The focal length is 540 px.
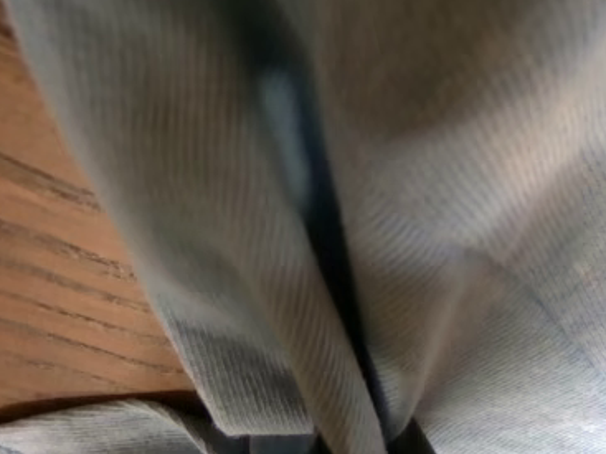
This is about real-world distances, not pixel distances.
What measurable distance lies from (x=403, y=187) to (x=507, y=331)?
3.3 cm

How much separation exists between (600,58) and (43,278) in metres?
0.077

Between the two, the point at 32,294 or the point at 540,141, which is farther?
the point at 32,294

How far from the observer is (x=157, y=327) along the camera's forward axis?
86mm

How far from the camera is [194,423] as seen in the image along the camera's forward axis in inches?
3.96

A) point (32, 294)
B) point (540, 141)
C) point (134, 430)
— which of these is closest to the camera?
point (540, 141)

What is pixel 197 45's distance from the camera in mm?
59

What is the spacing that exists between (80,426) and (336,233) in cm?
6.6

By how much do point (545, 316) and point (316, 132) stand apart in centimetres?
4.5

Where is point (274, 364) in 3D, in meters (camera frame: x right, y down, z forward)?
(-0.004, 0.022, 0.088)

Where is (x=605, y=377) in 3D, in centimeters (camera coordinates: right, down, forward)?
(5.1, 2.5, 8.4)

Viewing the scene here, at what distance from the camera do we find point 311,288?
0.244 feet

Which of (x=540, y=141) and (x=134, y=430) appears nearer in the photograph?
(x=540, y=141)

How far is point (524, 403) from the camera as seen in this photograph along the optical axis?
0.090 m

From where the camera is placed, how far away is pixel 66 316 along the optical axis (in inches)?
3.36

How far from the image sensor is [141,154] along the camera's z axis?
0.066 metres

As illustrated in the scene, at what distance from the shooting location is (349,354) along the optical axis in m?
0.080

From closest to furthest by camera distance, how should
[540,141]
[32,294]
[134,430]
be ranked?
[540,141] → [32,294] → [134,430]

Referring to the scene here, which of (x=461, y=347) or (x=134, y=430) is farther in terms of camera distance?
(x=134, y=430)

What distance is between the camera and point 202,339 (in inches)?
3.36

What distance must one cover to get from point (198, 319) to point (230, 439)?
35 mm

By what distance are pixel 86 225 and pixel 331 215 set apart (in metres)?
0.032

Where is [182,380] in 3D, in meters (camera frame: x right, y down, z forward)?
(-0.020, 0.026, 0.093)
